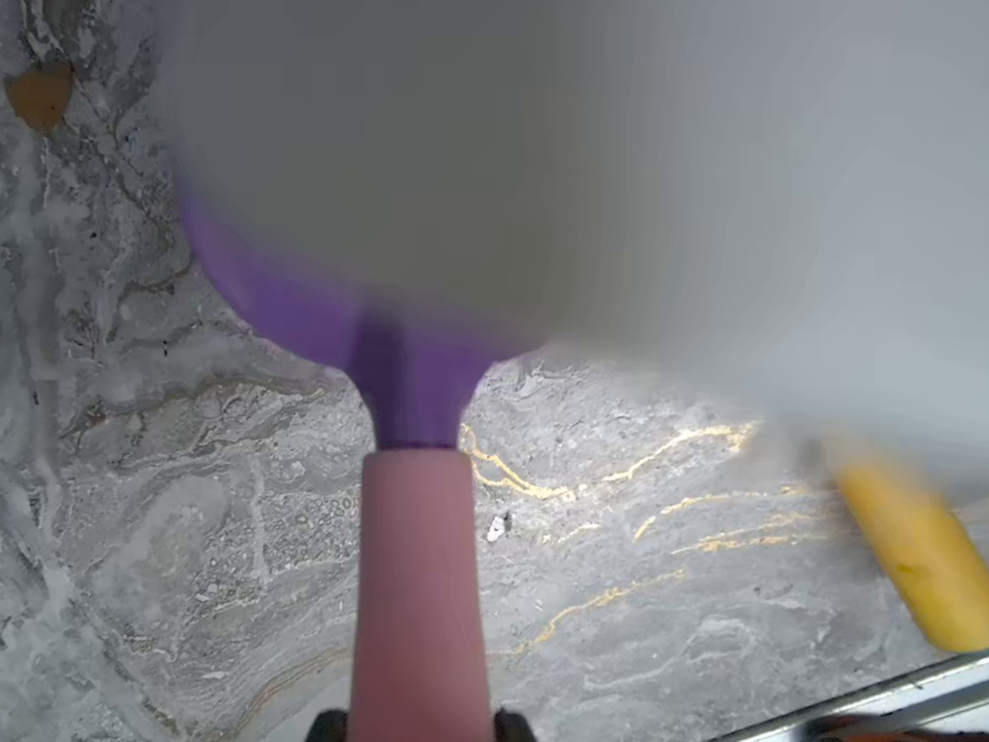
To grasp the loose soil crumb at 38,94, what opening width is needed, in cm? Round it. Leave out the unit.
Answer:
2
